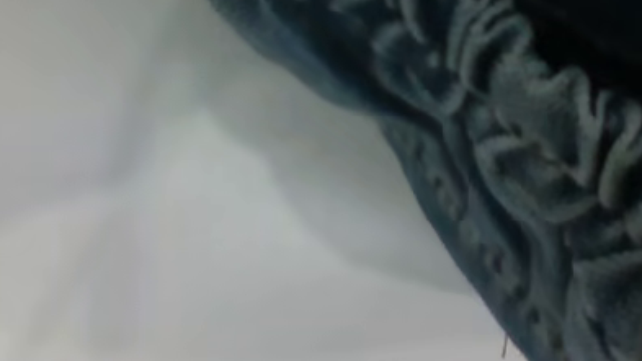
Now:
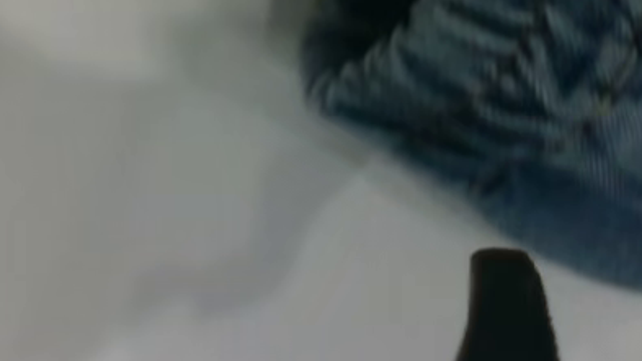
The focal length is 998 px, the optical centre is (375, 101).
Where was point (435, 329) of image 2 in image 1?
out of view
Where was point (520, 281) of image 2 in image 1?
on the gripper
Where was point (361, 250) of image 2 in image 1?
out of view
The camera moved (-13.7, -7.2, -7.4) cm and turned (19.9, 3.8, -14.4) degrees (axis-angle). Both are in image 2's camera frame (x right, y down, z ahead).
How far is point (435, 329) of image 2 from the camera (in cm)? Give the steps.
Match in image 1: out of view, so can't triangulate
Estimated depth ≈ 22.4 cm
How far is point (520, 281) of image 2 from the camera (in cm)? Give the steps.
Match in image 1: it moves with the camera, so can't triangulate
Estimated depth ≈ 11.5 cm
